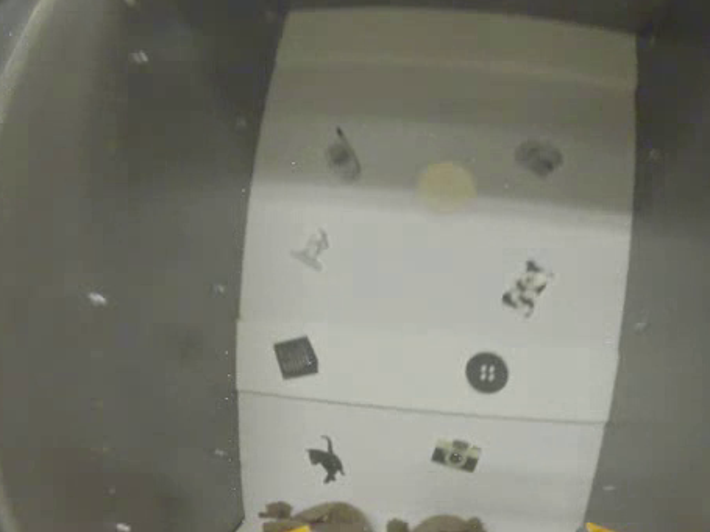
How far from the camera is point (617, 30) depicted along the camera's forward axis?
418 millimetres

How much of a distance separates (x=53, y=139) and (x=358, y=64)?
0.323m

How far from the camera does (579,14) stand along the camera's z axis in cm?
40.3

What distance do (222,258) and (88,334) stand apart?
17.6 centimetres

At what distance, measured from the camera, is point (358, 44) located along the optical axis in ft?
1.522

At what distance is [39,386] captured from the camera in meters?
0.209

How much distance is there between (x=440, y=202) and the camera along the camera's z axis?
1.432 feet

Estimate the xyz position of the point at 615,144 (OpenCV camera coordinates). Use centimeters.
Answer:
(22.8, -13.8, 41.4)

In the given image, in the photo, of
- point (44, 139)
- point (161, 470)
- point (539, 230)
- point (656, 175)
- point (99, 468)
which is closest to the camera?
point (44, 139)

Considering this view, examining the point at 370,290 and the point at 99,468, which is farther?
the point at 370,290

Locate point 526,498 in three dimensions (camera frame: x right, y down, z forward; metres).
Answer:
(0.151, 0.238, 0.396)

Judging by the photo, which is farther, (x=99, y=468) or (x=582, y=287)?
(x=582, y=287)

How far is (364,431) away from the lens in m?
0.428

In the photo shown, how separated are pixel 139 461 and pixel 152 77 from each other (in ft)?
0.899

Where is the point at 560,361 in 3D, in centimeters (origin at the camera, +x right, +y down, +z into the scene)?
(17.6, 9.1, 40.5)

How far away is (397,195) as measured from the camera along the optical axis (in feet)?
1.454

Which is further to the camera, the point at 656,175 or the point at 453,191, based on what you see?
the point at 453,191

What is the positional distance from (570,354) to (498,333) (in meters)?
0.067

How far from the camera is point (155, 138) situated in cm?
30.3

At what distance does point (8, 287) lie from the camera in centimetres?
19.2

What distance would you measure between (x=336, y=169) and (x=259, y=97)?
11.2cm

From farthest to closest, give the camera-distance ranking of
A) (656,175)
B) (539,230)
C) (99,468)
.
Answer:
(539,230), (656,175), (99,468)

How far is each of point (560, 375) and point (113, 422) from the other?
1.152 feet
